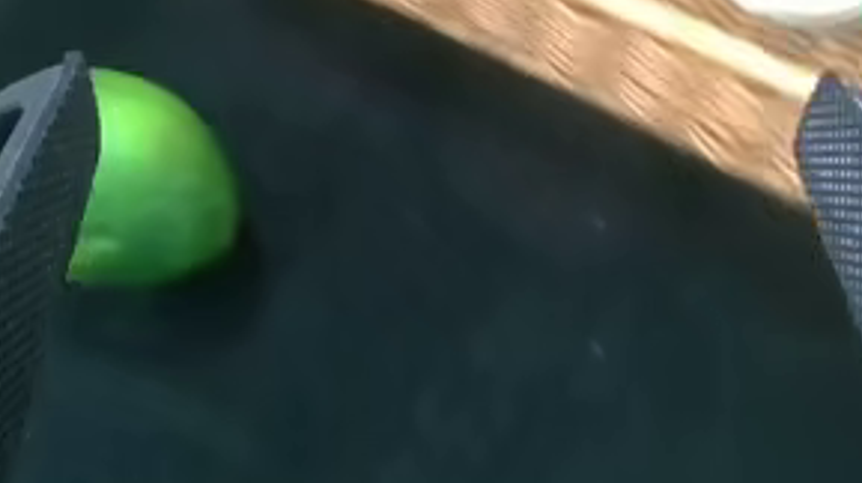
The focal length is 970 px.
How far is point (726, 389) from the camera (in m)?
0.29
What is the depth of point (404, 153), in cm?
33.0
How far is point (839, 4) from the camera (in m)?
0.28
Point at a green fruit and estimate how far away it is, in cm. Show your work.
Position in the image: (159, 213)
Endpoints: (148, 286), (172, 93)
Size in the image = √((172 - 148)² + (286 - 93)²) = 194 px
Actual size ≈ 5.8 cm
Distance = focal length · actual size / size in the image = 970 · 5.8 / 194 = 29.0 cm
